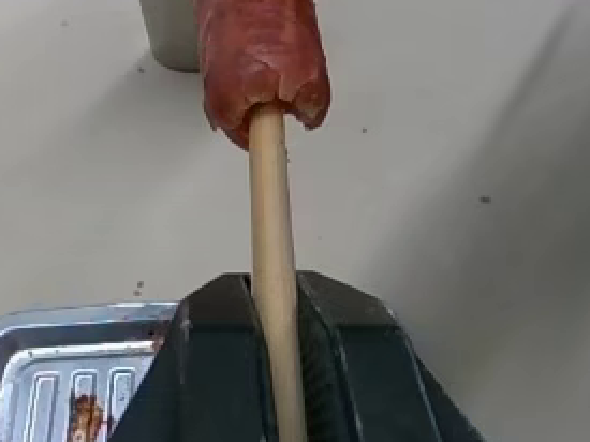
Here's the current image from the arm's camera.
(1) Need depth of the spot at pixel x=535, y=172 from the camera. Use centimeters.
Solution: That's 33.0 cm.
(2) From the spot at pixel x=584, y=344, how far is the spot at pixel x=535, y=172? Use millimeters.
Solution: Around 83 mm, point to point.
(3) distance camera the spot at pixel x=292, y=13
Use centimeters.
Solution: Somewhere near 12.9 cm.
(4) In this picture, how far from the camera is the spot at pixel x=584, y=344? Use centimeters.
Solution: About 26.9 cm from the camera.
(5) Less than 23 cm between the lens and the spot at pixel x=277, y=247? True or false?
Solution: true
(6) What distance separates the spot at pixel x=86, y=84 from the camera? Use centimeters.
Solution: I'd say 38.4 cm.
